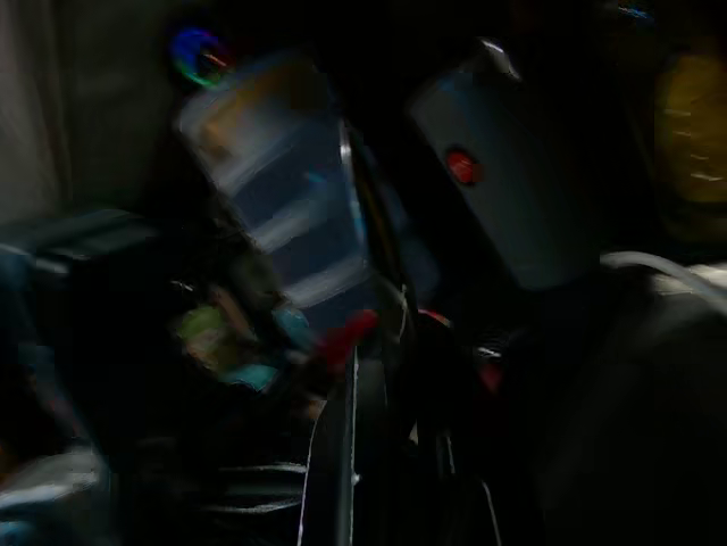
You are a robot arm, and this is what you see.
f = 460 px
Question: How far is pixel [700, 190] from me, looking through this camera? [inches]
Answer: About 15.4 in

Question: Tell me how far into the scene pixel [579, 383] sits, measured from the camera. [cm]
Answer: About 33.9 cm

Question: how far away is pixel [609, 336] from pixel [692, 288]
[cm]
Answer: About 8.0 cm

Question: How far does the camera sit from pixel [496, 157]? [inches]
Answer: About 16.9 in

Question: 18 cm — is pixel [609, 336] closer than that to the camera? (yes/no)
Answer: No

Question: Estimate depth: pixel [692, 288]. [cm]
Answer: About 37.3 cm

